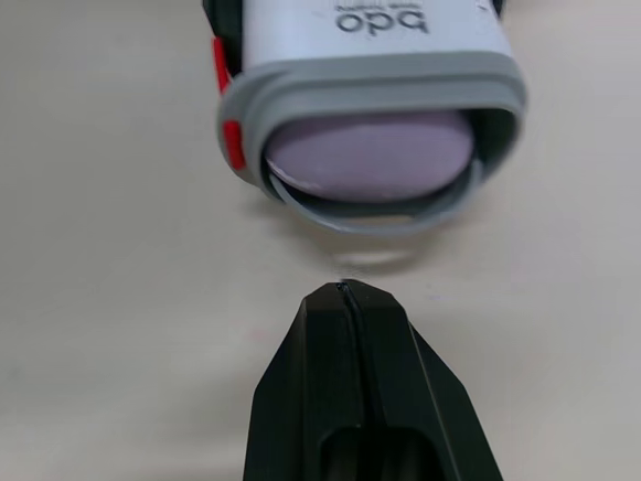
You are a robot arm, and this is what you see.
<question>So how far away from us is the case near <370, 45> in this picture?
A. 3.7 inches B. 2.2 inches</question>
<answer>A</answer>
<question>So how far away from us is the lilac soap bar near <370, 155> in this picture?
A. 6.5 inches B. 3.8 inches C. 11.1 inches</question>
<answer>B</answer>
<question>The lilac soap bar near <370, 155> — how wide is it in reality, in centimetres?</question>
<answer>2.0 centimetres.</answer>
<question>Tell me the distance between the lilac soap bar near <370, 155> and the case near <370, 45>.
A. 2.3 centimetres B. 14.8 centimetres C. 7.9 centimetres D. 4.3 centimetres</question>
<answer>A</answer>
